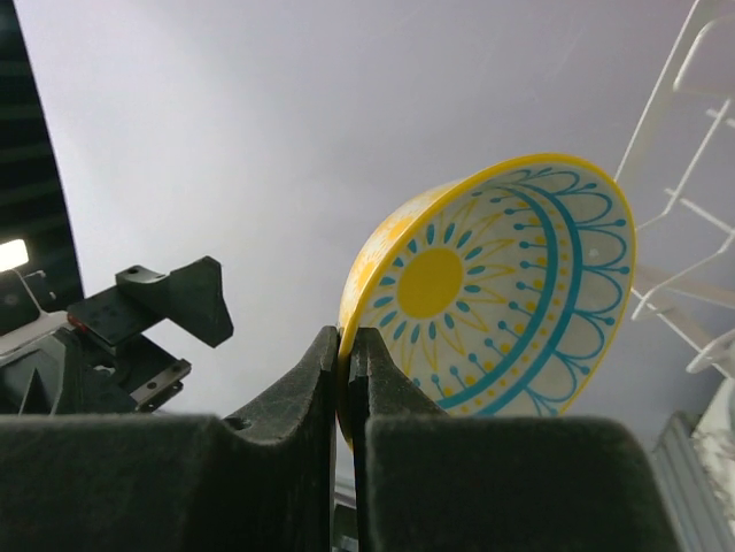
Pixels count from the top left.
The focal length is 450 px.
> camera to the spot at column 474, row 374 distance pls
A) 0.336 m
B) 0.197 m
B
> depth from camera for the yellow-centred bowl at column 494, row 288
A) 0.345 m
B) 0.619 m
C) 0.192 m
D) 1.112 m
C
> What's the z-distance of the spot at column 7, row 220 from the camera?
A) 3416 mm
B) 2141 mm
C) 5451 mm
B
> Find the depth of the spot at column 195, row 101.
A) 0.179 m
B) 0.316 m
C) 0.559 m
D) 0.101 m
C
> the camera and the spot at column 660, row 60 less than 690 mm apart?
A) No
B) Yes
B
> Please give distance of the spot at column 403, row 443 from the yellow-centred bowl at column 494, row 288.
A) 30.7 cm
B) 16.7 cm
B
